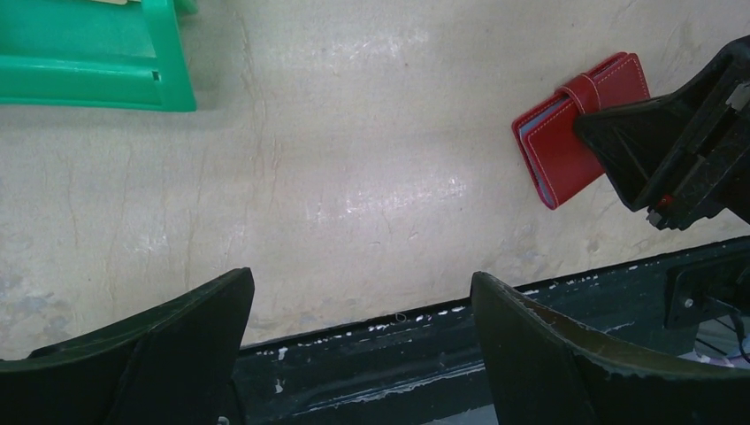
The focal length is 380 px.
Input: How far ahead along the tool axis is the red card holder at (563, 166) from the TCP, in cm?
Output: 13.3 cm
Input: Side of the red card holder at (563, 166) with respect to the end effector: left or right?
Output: Right
